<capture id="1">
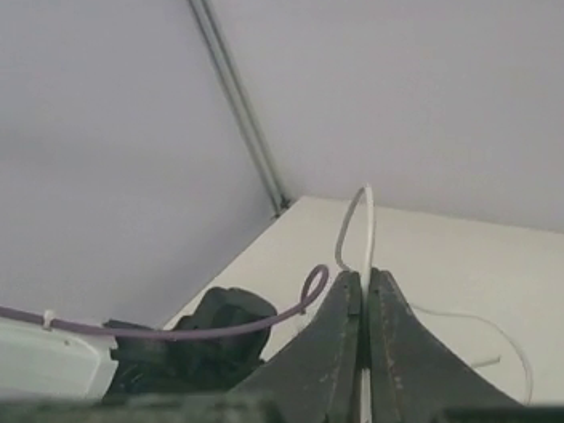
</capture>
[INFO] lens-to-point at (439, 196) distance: 1004mm
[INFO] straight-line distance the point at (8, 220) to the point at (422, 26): 629mm
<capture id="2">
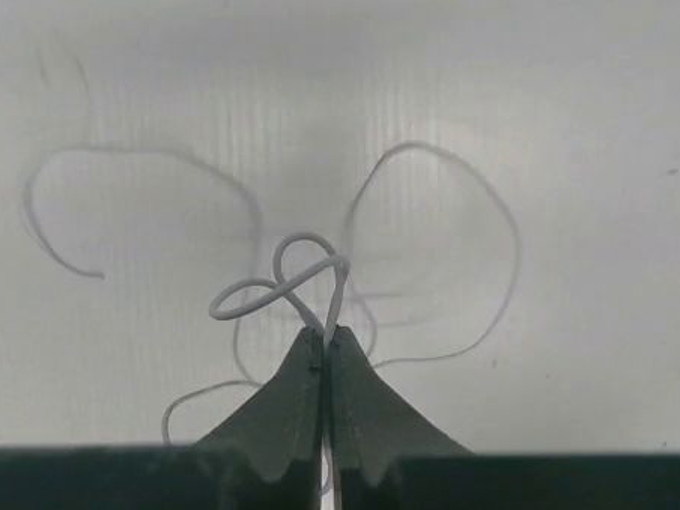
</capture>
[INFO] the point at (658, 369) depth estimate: 286mm
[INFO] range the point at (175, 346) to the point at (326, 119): 128mm
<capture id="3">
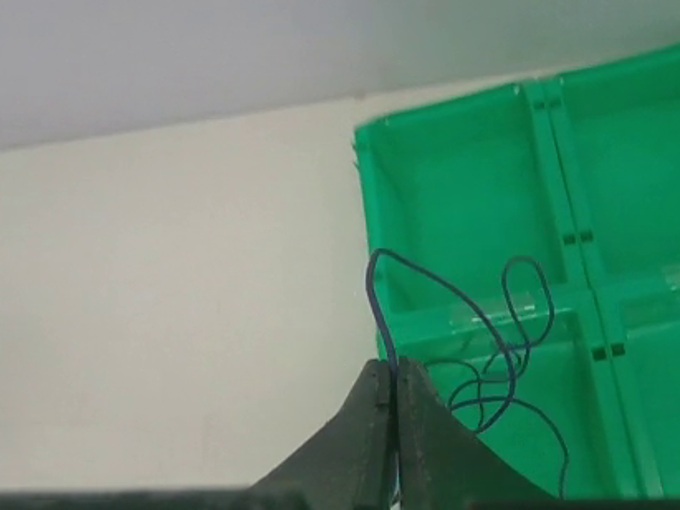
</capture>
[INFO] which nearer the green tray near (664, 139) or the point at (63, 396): the green tray near (664, 139)
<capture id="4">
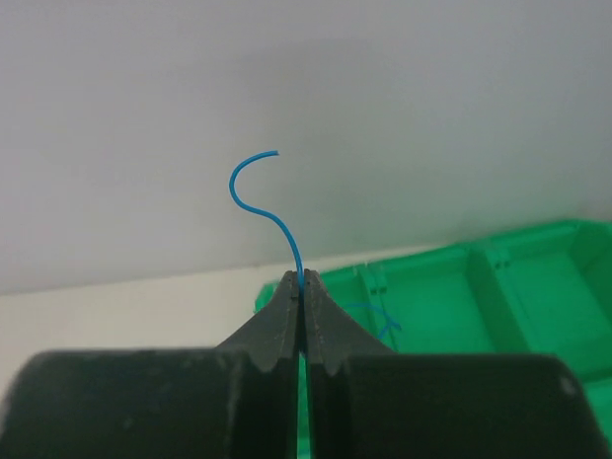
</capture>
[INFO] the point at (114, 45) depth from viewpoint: 240mm
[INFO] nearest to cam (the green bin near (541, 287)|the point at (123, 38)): the point at (123, 38)
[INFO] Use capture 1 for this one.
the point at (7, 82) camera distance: 889mm
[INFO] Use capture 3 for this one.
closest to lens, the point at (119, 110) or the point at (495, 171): the point at (495, 171)
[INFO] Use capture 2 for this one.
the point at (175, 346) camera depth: 278mm
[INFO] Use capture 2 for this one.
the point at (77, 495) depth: 32mm
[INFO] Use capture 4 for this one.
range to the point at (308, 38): 243mm
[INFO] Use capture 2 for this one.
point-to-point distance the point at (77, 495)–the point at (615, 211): 277mm
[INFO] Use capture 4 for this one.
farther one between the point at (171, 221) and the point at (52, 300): the point at (52, 300)
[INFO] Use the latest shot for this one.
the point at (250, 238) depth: 437mm
